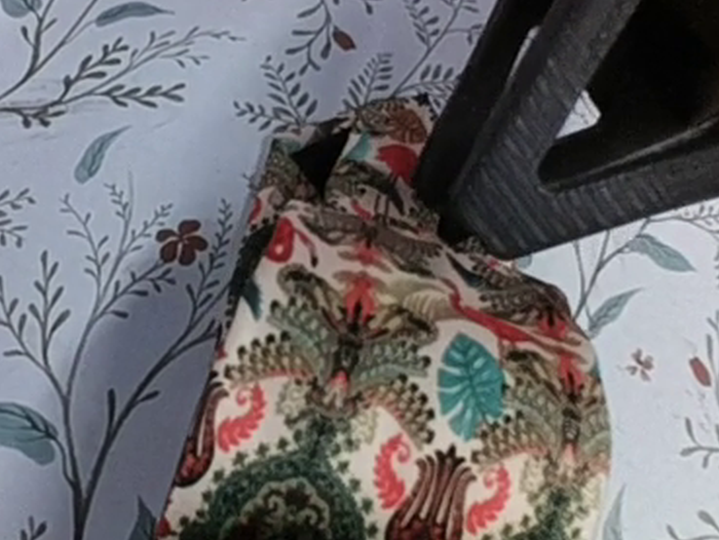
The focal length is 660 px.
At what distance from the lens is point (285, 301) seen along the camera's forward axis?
0.331 feet

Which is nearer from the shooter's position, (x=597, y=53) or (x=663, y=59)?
(x=597, y=53)

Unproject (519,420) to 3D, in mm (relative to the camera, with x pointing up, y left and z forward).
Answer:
(-23, -25, 99)

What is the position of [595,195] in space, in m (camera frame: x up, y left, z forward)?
(0.012, -0.041, 0.110)

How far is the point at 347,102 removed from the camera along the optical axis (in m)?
0.215

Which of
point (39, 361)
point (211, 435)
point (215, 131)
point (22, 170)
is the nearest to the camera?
point (211, 435)

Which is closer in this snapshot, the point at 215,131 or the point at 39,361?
the point at 39,361

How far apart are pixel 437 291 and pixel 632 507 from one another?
0.108m

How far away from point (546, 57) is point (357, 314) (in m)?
0.052

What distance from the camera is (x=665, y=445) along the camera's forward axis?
0.602 ft

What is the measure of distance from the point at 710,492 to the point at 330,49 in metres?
0.194

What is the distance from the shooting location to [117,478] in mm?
142

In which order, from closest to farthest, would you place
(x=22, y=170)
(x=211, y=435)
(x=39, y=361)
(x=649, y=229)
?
1. (x=211, y=435)
2. (x=39, y=361)
3. (x=22, y=170)
4. (x=649, y=229)

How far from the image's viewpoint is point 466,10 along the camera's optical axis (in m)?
0.258

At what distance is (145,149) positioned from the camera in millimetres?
187

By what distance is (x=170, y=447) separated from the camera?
0.490ft

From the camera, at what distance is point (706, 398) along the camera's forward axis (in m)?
0.195

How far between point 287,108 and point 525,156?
0.381ft

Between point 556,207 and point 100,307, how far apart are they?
0.373 feet

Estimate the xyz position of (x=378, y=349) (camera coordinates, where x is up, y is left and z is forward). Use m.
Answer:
(-0.012, -0.003, 0.101)

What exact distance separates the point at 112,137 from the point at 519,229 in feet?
0.423

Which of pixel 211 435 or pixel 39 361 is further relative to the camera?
pixel 39 361

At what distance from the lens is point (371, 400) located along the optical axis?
97mm
